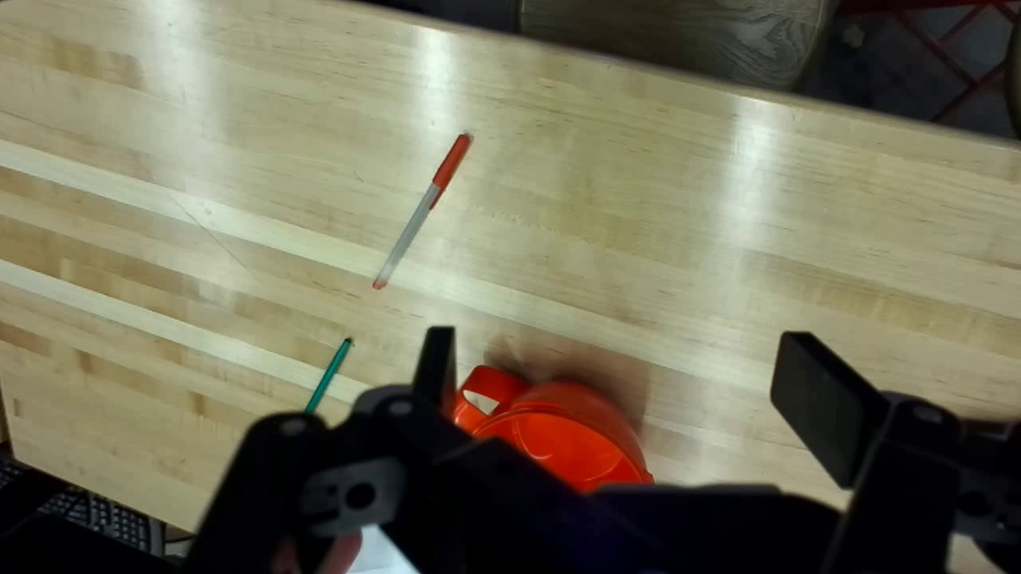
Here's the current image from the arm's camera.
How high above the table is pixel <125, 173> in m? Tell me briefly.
Measured up from the table, pixel <125, 173> is at 0.000 m.
